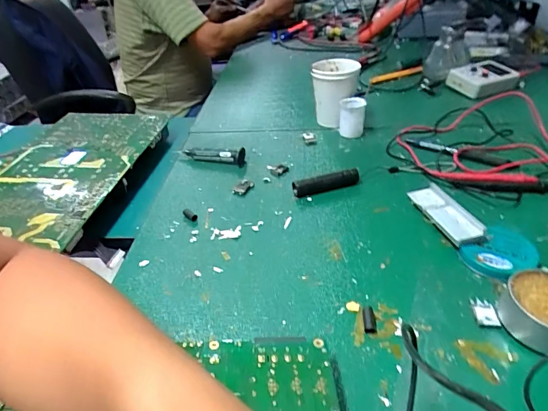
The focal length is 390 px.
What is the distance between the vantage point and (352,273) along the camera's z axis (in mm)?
381

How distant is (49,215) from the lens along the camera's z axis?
16.60 inches

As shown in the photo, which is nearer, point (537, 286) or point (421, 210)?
point (537, 286)

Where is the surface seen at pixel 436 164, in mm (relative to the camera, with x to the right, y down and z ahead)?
(213, -53, 527)

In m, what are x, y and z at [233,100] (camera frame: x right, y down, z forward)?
(-0.083, -0.214, 0.790)

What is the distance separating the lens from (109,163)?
0.516m

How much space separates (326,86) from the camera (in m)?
0.612

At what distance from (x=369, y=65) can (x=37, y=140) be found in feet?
2.298

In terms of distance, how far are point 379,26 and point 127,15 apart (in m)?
0.677

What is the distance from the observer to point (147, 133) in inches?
23.07

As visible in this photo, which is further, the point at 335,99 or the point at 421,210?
the point at 335,99

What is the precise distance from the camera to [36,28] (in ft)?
3.909

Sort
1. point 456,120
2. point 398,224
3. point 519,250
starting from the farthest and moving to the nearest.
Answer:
point 456,120, point 398,224, point 519,250

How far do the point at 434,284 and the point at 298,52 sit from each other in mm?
842

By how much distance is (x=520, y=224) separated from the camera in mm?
428

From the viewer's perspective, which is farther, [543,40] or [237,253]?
[543,40]

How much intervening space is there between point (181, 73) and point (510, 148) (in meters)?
0.964

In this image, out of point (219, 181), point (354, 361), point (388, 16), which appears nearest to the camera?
point (354, 361)

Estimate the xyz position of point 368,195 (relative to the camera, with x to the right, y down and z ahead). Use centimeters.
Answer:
(11.4, -1.2, 48.3)

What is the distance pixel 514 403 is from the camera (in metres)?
0.279

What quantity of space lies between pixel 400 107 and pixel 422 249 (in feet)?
1.218

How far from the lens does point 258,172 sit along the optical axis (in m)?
0.538

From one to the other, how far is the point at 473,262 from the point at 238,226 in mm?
237
